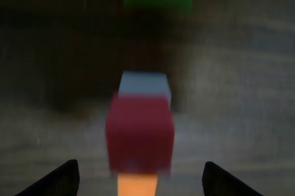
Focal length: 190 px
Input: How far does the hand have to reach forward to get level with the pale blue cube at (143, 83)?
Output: 2 centimeters
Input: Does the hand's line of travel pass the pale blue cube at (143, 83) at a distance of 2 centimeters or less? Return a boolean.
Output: false
